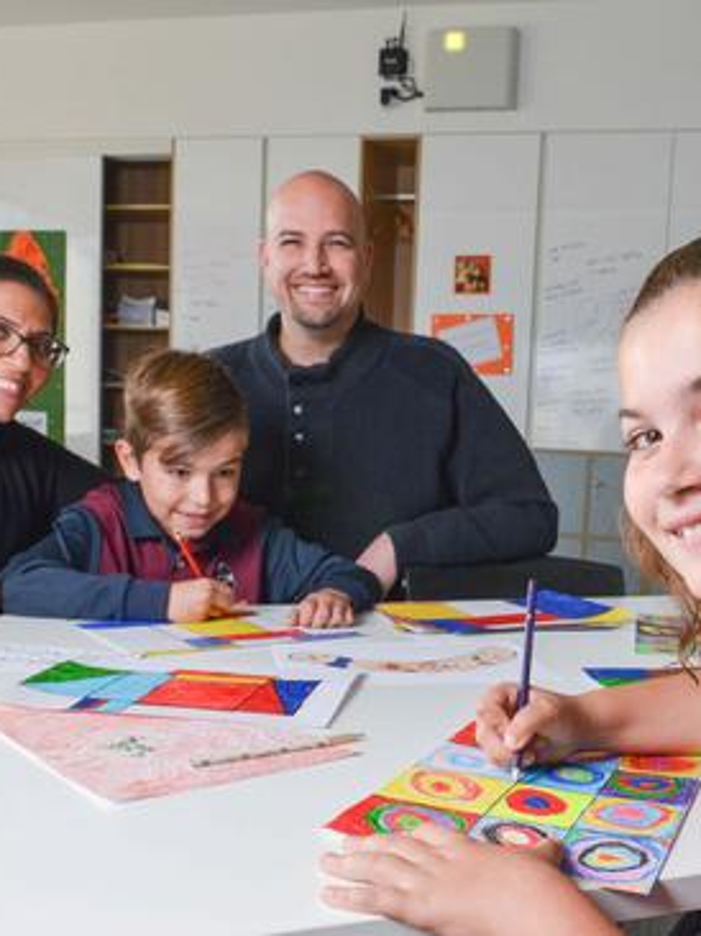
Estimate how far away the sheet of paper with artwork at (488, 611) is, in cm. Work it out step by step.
Opposite edges: (381, 616), (625, 608)
True span ≈ 38.1 cm
Apparent span = √((625 - 381)² + (616 - 608)²) = 244 px
Focal length ≈ 980 px
Distance from the camera = focal length × true span / apparent span = 980 × 38.1 / 244 = 153.0 cm
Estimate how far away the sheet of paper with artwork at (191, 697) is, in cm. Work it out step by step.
Opposite edges: (22, 686), (346, 699)
True span ≈ 34.8 cm
Apparent span = √((346 - 22)² + (699 - 686)²) = 324 px
Distance from the camera = focal length × true span / apparent span = 980 × 34.8 / 324 = 105.3 cm
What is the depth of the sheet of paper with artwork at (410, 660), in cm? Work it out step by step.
Opposite edges: (272, 656), (519, 660)
True span ≈ 31.3 cm
Apparent span = √((519 - 272)² + (660 - 656)²) = 247 px
Distance from the camera = focal length × true span / apparent span = 980 × 31.3 / 247 = 124.2 cm
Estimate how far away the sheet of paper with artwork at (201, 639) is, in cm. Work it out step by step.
Opposite edges: (96, 639), (356, 629)
True span ≈ 35.4 cm
Apparent span = √((356 - 96)² + (639 - 629)²) = 260 px
Distance from the camera = focal length × true span / apparent span = 980 × 35.4 / 260 = 133.4 cm
